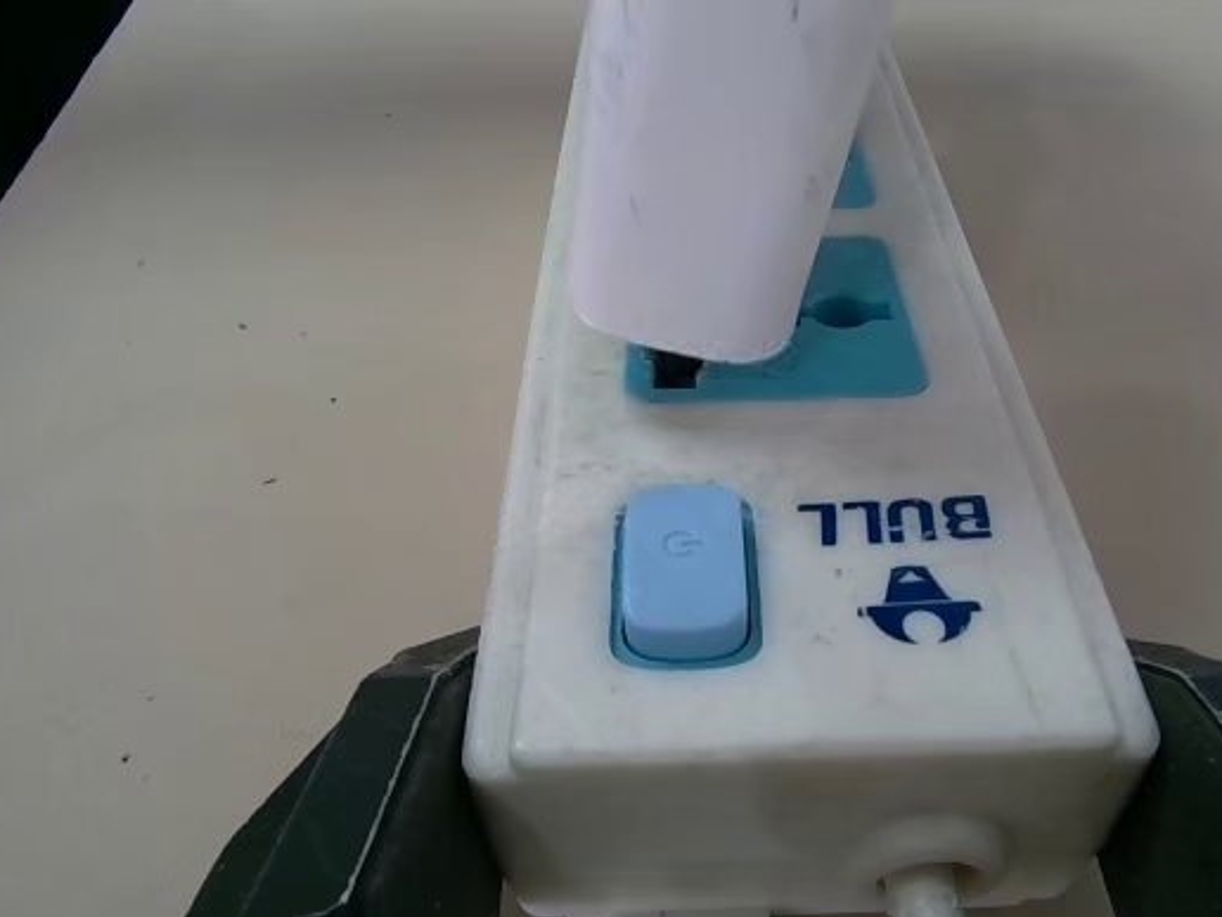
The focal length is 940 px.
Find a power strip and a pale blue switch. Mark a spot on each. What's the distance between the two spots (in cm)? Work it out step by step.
Power strip: pixel (801, 657), depth ≈ 7.6 cm
Pale blue switch: pixel (685, 593), depth ≈ 7.7 cm
Difference in the image plane ≈ 1.1 cm
Depth difference = 7.7 - 7.6 = 0.1 cm
Distance = √(difference in the image plane² + depth difference²) = √(1.1² + 0.1²) = 1.1 cm
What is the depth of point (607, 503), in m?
0.086
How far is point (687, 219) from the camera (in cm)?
8.0
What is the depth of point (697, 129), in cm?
7.5
